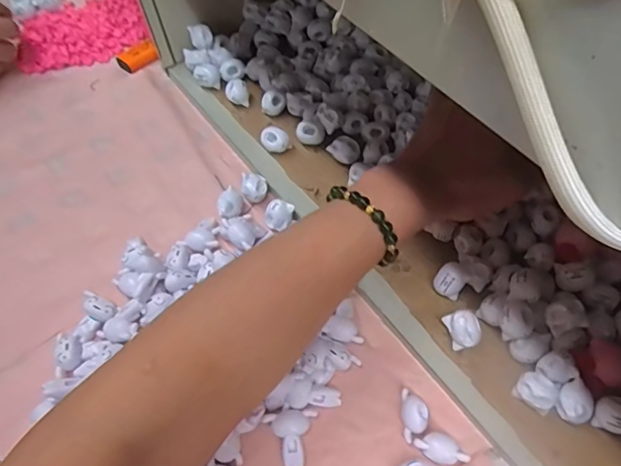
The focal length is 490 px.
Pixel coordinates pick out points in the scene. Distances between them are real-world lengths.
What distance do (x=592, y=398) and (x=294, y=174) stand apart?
0.955ft

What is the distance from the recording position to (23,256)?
41.4 cm

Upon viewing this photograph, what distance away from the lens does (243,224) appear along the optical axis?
404 millimetres

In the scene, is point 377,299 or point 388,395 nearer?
point 388,395

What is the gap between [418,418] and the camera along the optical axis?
0.301 meters

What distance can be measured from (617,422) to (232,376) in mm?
230

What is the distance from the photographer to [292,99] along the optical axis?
48.0cm

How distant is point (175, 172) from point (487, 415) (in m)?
0.339

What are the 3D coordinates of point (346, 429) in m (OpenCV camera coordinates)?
(0.024, 0.129, 0.313)

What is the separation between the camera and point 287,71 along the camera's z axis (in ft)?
1.652

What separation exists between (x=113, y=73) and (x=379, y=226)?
0.413 metres

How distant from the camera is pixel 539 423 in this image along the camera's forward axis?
0.293 metres

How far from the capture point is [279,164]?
451mm

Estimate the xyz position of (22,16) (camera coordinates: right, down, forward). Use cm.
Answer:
(-34.9, -26.4, 66.4)

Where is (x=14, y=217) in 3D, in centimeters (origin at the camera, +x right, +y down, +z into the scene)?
(-24.8, -1.2, 44.8)

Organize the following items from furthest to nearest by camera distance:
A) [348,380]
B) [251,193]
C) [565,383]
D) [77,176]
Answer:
[77,176] → [251,193] → [348,380] → [565,383]

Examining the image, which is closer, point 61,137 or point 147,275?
point 147,275

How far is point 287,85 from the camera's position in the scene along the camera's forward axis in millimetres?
491

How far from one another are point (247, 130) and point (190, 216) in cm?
10.1

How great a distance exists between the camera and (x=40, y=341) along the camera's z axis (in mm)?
368

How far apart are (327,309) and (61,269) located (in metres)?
0.240

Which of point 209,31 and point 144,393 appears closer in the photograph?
point 144,393

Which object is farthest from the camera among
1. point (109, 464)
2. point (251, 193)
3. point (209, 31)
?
point (209, 31)
